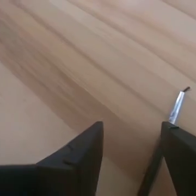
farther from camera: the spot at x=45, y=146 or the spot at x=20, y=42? the spot at x=20, y=42
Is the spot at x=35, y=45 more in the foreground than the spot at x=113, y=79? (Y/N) N
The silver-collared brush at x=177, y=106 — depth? 12.4 centimeters
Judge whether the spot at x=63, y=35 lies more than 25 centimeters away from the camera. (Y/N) N
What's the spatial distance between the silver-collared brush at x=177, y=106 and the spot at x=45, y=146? 9.9 centimeters
